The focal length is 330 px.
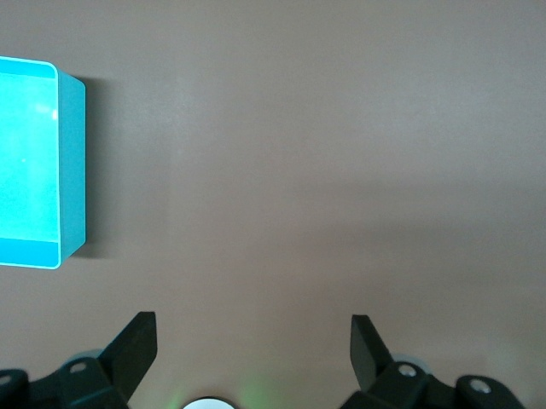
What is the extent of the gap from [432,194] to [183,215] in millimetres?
492

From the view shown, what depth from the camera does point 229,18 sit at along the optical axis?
574 mm

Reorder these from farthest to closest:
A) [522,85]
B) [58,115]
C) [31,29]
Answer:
[522,85]
[31,29]
[58,115]

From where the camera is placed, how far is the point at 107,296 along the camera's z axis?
2.157 feet

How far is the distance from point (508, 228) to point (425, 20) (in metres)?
0.446

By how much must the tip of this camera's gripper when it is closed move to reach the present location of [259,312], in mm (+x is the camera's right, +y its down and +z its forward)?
(-22, 153, 518)

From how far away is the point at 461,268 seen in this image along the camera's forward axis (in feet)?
2.264

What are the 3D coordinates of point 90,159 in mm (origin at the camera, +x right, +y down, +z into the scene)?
(-343, -89, 606)

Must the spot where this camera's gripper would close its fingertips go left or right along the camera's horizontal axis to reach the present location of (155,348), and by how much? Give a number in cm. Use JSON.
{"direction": "left", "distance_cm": 4.6}

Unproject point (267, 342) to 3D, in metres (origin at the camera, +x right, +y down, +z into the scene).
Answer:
(-0.017, 0.283, 0.696)

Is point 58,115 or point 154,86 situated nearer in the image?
point 58,115

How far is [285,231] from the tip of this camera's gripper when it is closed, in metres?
0.490

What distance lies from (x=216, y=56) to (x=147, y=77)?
129 millimetres

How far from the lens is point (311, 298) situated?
26.90 inches

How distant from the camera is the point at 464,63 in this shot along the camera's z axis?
612 mm

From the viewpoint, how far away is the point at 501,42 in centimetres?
60.9

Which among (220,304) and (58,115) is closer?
(58,115)

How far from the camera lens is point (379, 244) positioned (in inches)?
26.37

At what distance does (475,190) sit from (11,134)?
0.884 metres

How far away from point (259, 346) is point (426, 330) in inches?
14.31

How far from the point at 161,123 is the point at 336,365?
0.615 meters

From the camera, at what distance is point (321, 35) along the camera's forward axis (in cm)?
58.8

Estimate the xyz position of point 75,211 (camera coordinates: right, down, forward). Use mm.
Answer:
(-362, 6, 593)

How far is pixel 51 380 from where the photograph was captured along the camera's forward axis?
0.105m

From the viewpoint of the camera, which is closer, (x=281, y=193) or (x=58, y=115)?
(x=58, y=115)

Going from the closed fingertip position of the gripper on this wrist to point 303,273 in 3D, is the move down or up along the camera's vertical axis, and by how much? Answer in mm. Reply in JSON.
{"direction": "down", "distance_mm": 71}

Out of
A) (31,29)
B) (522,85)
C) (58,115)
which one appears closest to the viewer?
(58,115)
